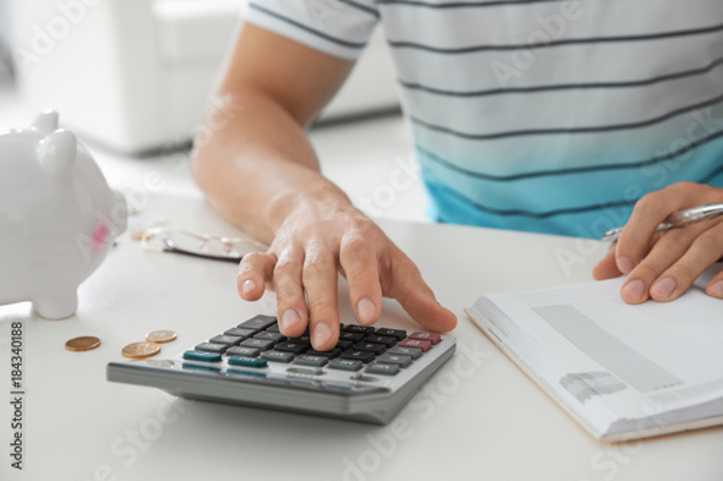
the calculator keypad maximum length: 13.1cm
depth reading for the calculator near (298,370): 68.8cm
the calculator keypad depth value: 70.3cm
